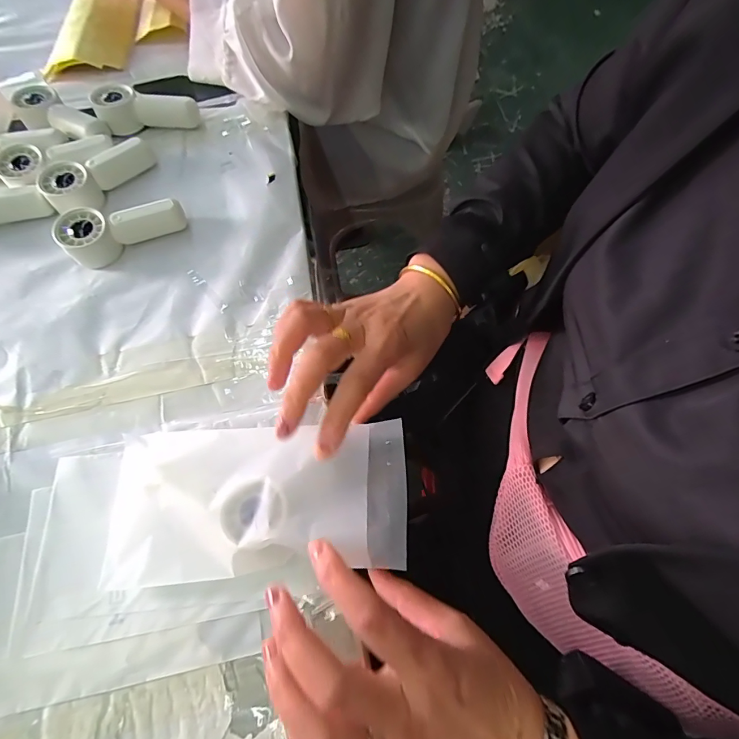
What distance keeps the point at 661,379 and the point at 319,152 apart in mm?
661

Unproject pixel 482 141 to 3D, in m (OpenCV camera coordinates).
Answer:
(0.391, -0.787, 1.426)

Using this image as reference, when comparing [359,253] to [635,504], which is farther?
[359,253]

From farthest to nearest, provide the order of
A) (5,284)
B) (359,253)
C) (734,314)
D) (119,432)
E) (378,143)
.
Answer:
1. (359,253)
2. (378,143)
3. (5,284)
4. (119,432)
5. (734,314)

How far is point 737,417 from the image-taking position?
15.4cm

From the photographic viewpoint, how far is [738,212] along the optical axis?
166 mm

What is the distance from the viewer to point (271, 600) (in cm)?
21.5

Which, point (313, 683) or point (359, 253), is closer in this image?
point (313, 683)

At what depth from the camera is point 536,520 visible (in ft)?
1.040

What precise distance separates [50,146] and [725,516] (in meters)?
0.604

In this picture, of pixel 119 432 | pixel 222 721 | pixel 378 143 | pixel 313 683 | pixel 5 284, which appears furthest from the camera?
pixel 378 143

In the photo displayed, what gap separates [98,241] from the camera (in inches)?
15.19

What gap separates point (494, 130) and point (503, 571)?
1526 millimetres

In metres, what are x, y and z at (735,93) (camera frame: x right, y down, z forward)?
(0.144, -0.108, 0.162)

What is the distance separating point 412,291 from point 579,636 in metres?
0.290

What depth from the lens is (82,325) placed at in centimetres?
37.2

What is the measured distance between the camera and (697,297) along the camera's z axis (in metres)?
0.178

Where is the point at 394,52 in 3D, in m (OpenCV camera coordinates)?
(0.031, -0.397, 0.518)

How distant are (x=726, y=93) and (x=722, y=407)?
126mm

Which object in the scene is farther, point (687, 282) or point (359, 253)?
point (359, 253)

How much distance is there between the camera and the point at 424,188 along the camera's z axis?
30.51 inches

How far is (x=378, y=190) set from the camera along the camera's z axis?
77.9cm

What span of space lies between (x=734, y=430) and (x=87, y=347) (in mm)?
439
